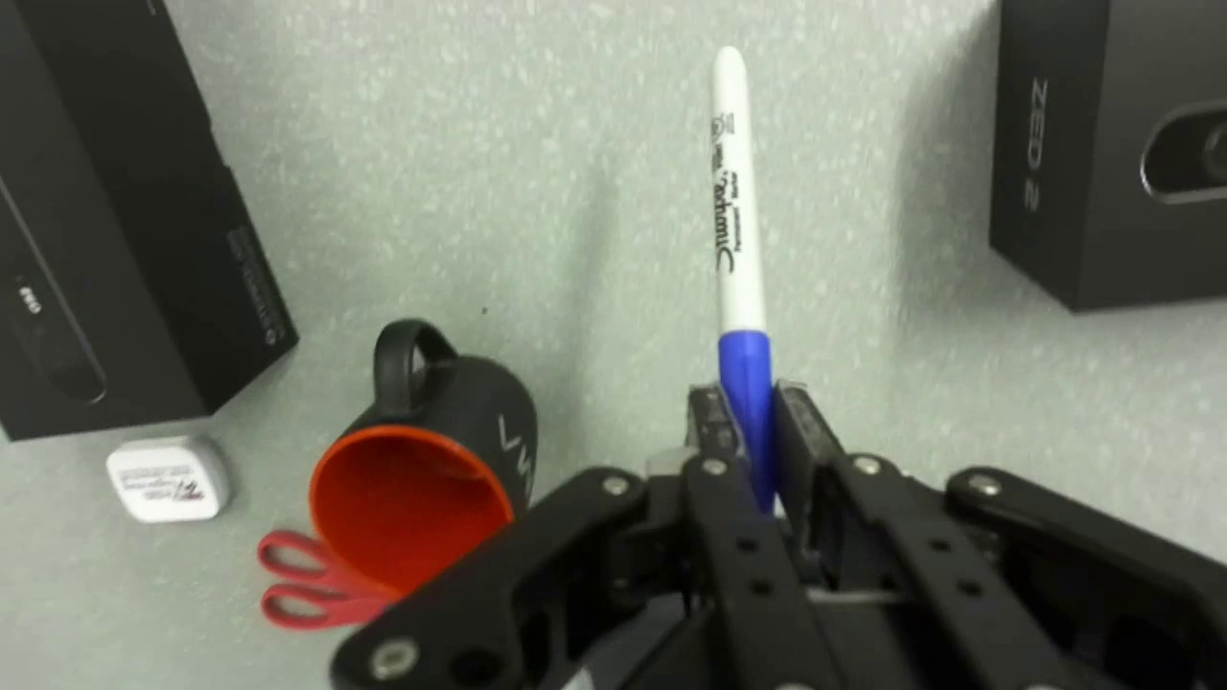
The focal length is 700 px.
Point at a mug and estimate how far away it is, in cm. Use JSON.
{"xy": [424, 475], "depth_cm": 34.2}
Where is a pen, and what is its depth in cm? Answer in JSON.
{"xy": [739, 262], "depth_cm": 17.1}
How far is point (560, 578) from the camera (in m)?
0.10
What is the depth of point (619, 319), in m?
0.34
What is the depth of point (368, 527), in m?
0.31
